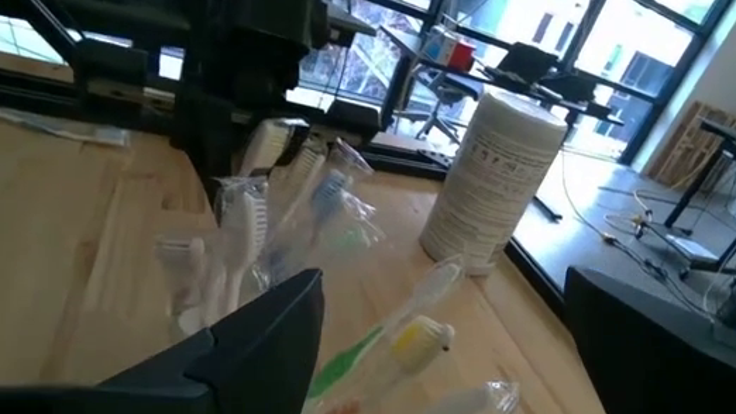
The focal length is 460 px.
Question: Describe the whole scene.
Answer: Several toothbrushes in clear plastic wrappers are on a wooden tabletop, with a white cylindrical container near them. Dark gripper fingers show at the bottom of the view. Behind the table are large windows, desks and cables on a grey floor.

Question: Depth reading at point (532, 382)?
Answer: 43.8 cm.

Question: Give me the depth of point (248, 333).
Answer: 7.3 cm.

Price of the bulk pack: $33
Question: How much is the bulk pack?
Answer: $33

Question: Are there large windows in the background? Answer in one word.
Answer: Yes

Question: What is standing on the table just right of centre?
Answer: A white cylindrical container

